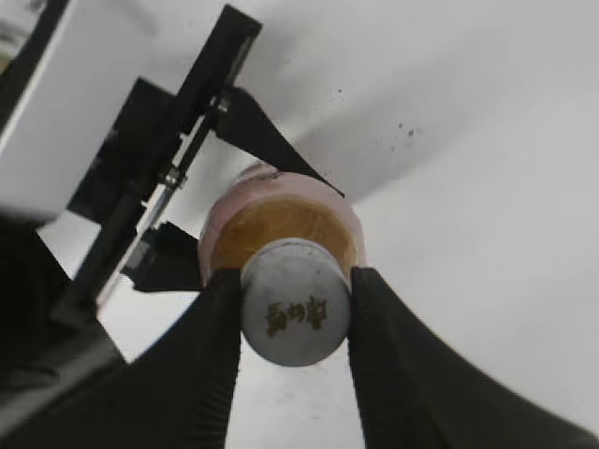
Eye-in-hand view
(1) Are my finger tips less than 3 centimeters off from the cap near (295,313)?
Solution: yes
